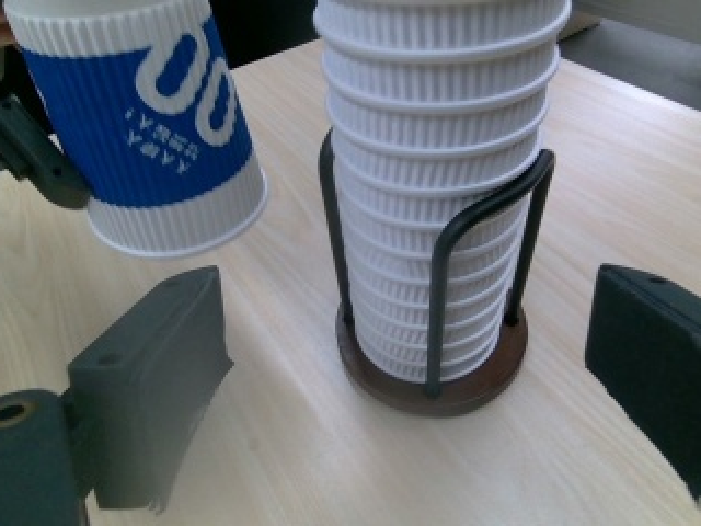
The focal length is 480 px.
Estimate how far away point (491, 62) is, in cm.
13.0
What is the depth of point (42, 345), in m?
0.294
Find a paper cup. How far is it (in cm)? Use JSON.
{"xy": [123, 58], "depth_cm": 13.9}
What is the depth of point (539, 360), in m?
0.261
